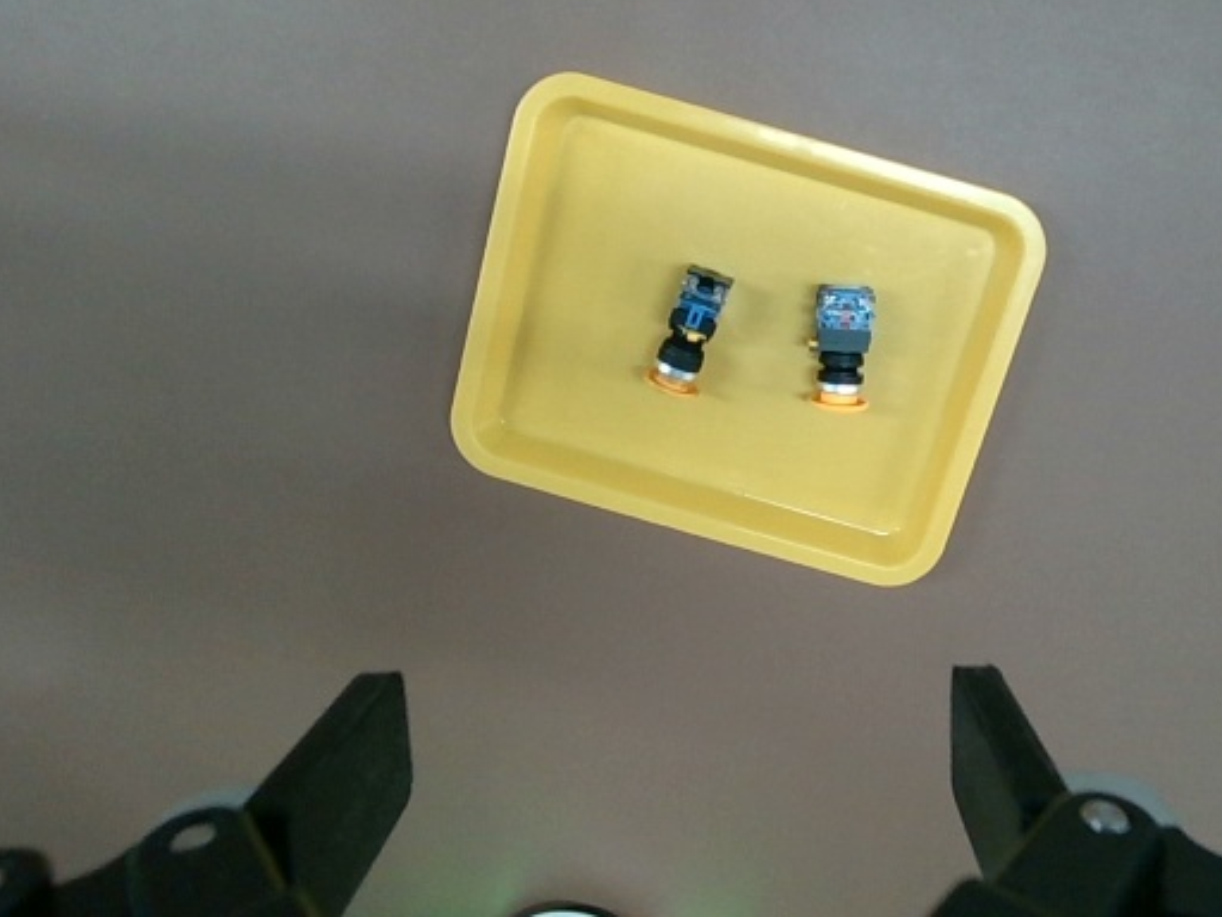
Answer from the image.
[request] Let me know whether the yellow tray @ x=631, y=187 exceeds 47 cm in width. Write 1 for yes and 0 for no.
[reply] 0
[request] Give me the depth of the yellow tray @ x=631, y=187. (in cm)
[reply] 59.1 cm
